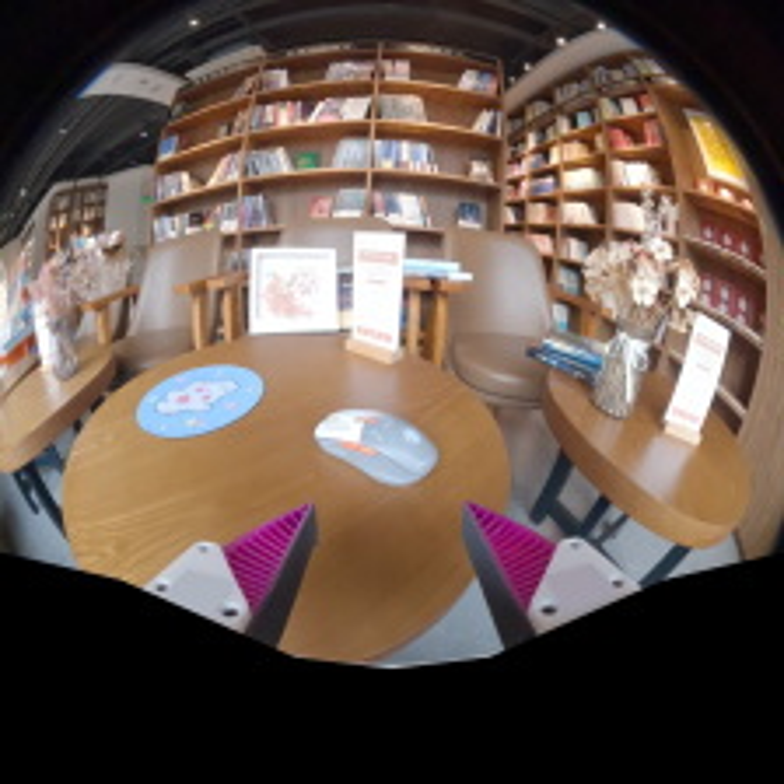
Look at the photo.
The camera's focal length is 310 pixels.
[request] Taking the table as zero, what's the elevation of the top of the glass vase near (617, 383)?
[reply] Its top is 14.5cm up.
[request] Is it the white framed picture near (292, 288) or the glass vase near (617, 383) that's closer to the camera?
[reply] the glass vase
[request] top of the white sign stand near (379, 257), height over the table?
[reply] Its top is 20.6cm up.
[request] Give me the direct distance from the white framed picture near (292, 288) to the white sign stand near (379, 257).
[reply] I get 55.1cm.
